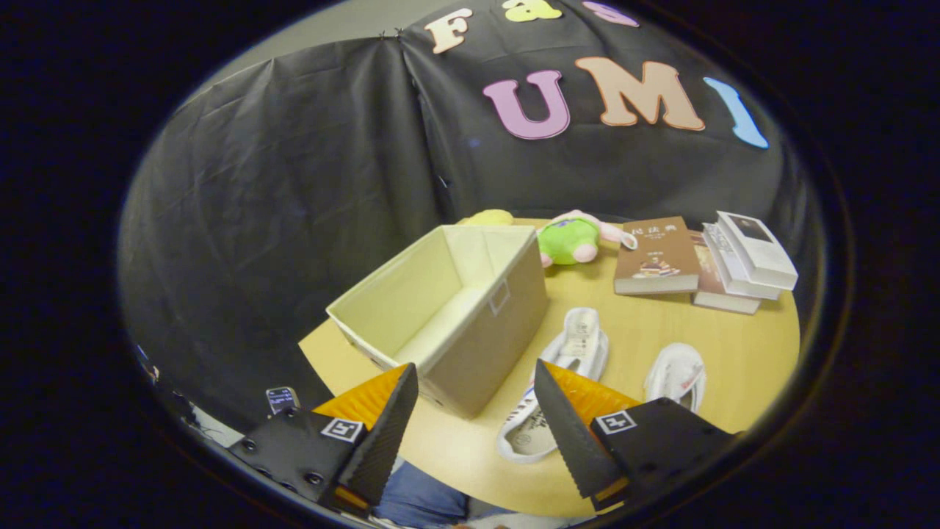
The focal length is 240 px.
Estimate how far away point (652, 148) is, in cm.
50.7
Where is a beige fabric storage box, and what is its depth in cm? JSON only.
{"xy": [470, 316], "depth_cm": 21.7}
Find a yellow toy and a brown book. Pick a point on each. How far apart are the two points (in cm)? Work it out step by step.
Yellow toy: at (486, 217), depth ≈ 64.8 cm
Brown book: at (656, 257), depth ≈ 36.8 cm
Difference across the image ≈ 34.7 cm
Depth difference = 64.8 − 36.8 = 28.0 cm
Straight-line distance = √(difference across the image² + depth difference²) = √(34.7² + 28.0²) = 44.6 cm
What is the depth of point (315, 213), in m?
0.651
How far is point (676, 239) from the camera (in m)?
0.378
